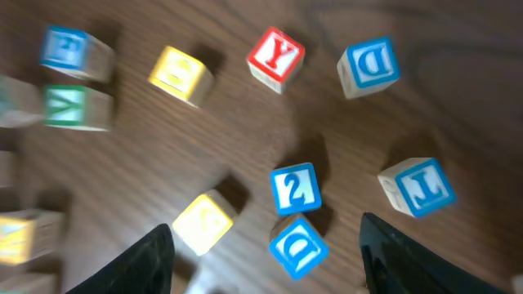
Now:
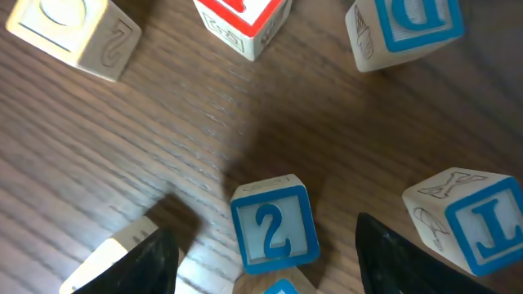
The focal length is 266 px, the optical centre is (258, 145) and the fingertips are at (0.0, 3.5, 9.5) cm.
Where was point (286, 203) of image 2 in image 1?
[301, 173]
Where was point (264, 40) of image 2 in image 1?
[287, 82]
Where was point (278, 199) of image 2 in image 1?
[297, 171]
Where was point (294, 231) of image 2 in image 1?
[306, 190]
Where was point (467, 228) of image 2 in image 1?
[408, 187]
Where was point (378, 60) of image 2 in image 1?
[354, 92]
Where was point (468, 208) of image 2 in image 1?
[408, 176]
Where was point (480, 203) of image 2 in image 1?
[415, 173]
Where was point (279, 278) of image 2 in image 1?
[298, 217]
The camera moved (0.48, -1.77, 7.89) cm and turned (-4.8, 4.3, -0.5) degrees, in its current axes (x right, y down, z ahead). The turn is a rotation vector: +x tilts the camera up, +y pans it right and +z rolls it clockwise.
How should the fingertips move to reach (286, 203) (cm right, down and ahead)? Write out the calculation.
In image 1: (301, 173)
Lens distortion: small
Corrected for the turn = (301, 173) rotated by (4.8, -4.3, 0.5) degrees = (280, 151)
Disparity in y = 151 - 203 = -52 px
Pixels from centre = 151 - 145 = 6 px
Depth = (focal length · move down - pixels from centre · move ahead) / disparity = (266 · (-1.77) - 6 · 7.89) / (-52) = (-470.82 - 47.34) / (-52) = -518.16 / (-52) = 10.0 cm
Right of the camera = (x - centre x) · depth / focal length = (286 - 258) · 10.0 / 266 = 1.1 cm
Down from the camera = (y - centre y) · depth / focal length = (203 - 145) · 10.0 / 266 = 2.2 cm
From the fingertips = (right, down, depth) - fingertips = (1.1, 2.2, 10.0) - (0.0, 3.5, 9.5) = (1.1, -1.3, 0.5) cm
If I closed now, would that point be between the fingertips? maybe
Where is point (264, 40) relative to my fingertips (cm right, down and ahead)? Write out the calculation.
In image 1: (287, 82)
Lens distortion: small
Corrected for the turn = (287, 82) rotated by (4.8, -4.3, 0.5) degrees = (268, 59)
Disparity in y = 59 - 40 = 19 px
Pixels from centre = 59 - 145 = -86 px
Depth = (focal length · move down - pixels from centre · move ahead) / disparity = (266 · (-1.77) - (-86) · 7.89) / 19 = (-470.82 - (-678.54)) / 19 = 207.72 / 19 = 10.9 cm
Right of the camera = (x - centre x) · depth / focal length = (264 - 258) · 10.9 / 266 = 0.2 cm
Down from the camera = (y - centre y) · depth / focal length = (40 - 145) · 10.9 / 266 = -4.3 cm
From the fingertips = (right, down, depth) - fingertips = (0.2, -4.3, 10.9) - (0.0, 3.5, 9.5) = (0.2, -7.8, 1.4) cm
If I closed now, would that point be between the fingertips? no
